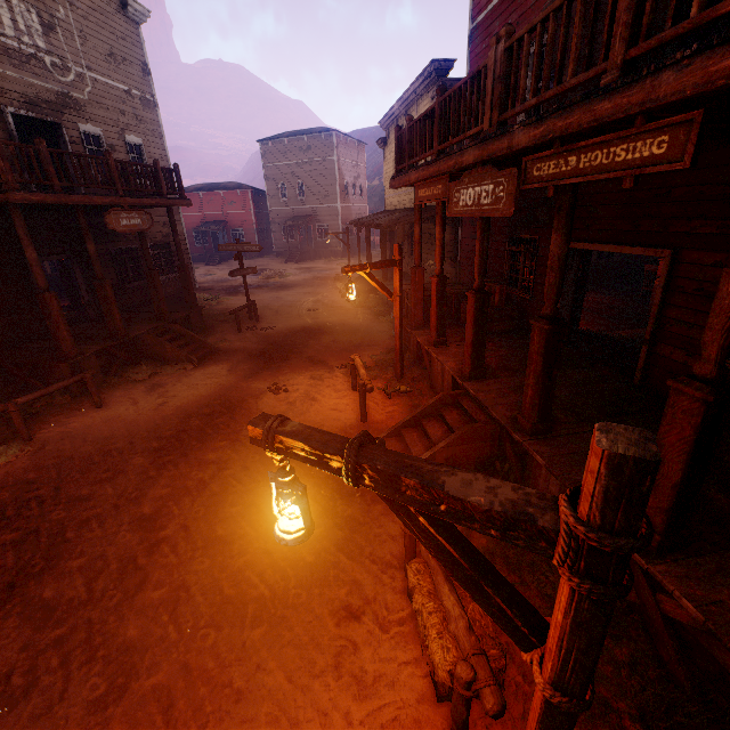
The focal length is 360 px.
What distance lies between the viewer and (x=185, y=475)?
251 inches

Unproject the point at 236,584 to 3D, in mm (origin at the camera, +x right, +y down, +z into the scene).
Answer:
(-1548, 2648, 4402)

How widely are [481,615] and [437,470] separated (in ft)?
9.50

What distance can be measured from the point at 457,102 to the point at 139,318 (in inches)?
483

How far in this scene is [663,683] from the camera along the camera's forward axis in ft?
10.7

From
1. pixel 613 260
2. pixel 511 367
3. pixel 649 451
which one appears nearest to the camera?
pixel 649 451

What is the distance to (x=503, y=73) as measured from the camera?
436 cm

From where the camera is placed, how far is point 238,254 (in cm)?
1499

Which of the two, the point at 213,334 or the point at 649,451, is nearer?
the point at 649,451

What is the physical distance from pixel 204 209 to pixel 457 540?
43.8m

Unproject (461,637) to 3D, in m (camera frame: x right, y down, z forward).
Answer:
(0.77, 2.18, 2.92)

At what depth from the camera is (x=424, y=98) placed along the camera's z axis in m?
14.7

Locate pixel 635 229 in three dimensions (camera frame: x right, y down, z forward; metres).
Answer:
(4.66, -2.33, 6.29)

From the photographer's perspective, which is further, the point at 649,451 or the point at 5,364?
the point at 5,364

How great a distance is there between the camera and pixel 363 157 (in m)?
39.7

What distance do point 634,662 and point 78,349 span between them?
12177 mm

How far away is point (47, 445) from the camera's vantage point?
293 inches

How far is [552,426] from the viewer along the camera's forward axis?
5.46m

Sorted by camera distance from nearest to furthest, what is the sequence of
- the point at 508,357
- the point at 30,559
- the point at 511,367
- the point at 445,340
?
1. the point at 30,559
2. the point at 511,367
3. the point at 508,357
4. the point at 445,340

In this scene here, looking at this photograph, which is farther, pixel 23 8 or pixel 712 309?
pixel 23 8

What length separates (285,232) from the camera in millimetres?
36188

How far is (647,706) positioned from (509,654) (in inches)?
43.0

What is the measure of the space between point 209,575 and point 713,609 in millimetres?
5034
